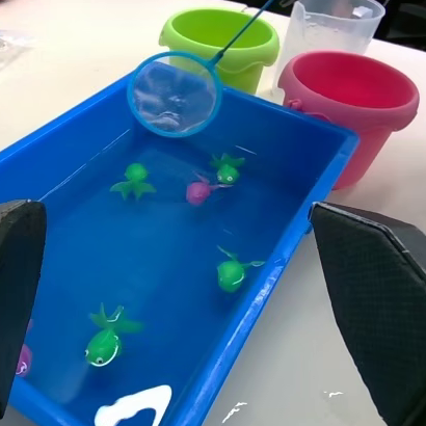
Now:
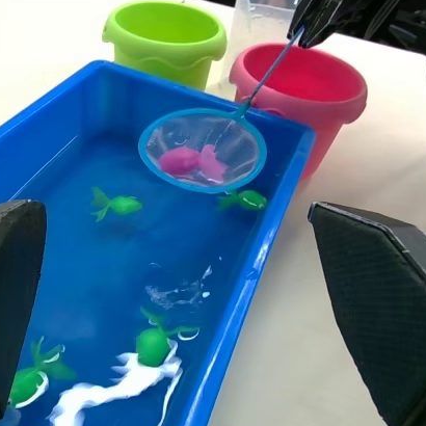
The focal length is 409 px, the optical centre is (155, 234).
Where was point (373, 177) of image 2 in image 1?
[422, 188]
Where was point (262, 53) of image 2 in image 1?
[312, 60]
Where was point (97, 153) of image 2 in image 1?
[145, 148]
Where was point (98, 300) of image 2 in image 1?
[132, 280]
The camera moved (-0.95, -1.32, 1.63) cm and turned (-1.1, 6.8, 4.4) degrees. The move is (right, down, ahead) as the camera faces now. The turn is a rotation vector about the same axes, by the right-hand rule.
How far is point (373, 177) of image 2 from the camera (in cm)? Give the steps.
Same point in image 1: (422, 188)
Lens distortion: too large to triangulate
Estimated depth ≈ 41.3 cm
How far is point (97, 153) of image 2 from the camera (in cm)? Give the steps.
Same point in image 1: (145, 148)
Lens distortion: small
Without the rotation = (145, 148) rotated by (1.1, -6.8, -4.4) degrees = (89, 142)
Shift in y = 142 - 153 = -11 px
Pixels from centre = 142 - 234 = -92 px
Depth = (focal length * move down - pixels from centre * move ahead) / shift = (409 * (-1.32) - (-92) * 1.63) / (-11) = (-539.88 - (-149.96)) / (-11) = -389.92 / (-11) = 35.4 cm
